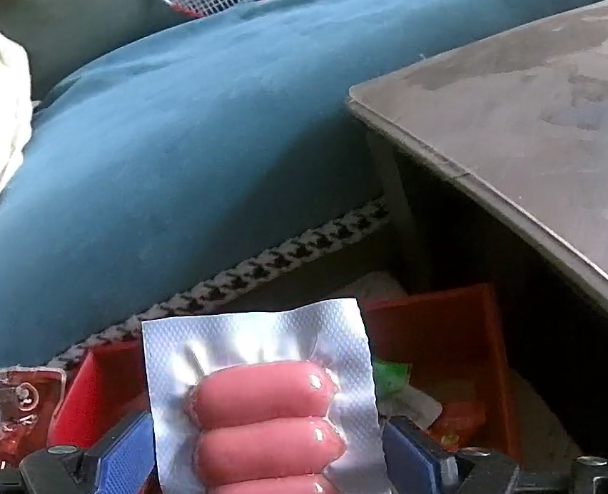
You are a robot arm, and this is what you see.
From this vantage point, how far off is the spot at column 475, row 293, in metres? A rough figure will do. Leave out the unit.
0.28
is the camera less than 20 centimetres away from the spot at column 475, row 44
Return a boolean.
false
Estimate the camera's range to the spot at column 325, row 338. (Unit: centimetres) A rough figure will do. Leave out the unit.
15
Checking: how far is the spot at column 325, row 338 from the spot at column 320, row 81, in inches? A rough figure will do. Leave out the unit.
11
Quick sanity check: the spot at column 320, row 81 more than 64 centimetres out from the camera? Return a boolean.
false
